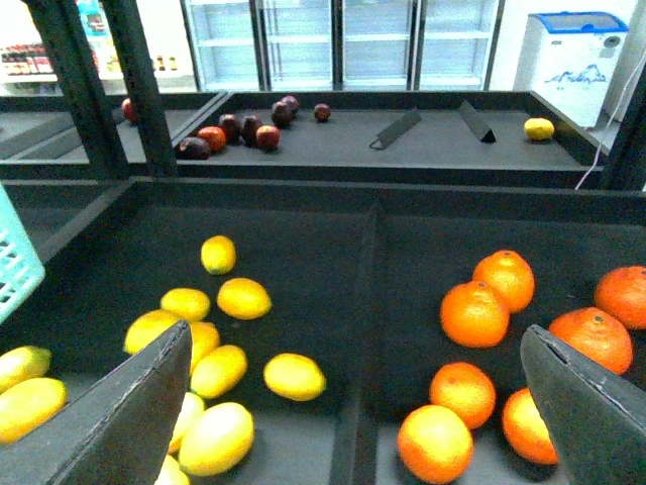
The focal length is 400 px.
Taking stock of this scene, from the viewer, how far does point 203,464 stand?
0.419 meters

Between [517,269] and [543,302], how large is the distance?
0.310 feet

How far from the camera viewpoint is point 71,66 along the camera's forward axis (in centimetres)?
82.5

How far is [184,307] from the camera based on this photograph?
0.629 metres

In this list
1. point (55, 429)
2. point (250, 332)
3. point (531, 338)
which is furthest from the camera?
point (250, 332)

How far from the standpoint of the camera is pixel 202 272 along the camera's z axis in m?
0.768

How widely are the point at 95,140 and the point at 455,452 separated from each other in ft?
3.117

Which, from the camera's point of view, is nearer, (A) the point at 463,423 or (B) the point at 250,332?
(A) the point at 463,423

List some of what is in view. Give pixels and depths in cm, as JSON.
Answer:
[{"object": "lemon", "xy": [294, 376], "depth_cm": 50.9}]

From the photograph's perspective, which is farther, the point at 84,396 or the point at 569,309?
the point at 569,309

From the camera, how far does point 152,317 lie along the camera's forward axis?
23.21 inches

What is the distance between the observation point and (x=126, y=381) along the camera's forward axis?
0.247ft

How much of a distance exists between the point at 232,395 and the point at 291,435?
0.100 metres

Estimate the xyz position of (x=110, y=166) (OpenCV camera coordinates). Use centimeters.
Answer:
(-51.0, -19.5, 95.6)

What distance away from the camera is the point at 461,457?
402 mm

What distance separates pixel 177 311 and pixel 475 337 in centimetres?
44.6

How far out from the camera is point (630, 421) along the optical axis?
0.227 ft

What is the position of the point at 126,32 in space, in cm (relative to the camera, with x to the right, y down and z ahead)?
(-41.5, -45.3, 83.9)
